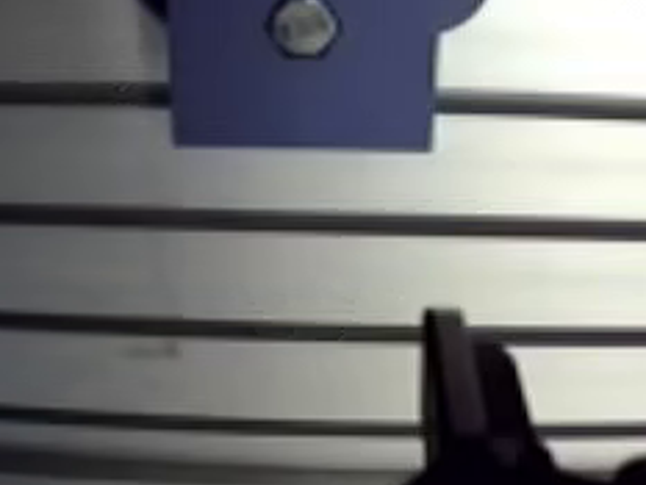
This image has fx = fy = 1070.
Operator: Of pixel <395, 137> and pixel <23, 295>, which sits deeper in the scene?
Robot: pixel <23, 295>
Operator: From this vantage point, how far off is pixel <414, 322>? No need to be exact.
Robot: about 42 centimetres
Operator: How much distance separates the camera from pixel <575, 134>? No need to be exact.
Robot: about 37 centimetres
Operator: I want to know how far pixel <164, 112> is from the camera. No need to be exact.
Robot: about 37 centimetres
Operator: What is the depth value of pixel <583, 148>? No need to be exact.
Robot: about 38 centimetres
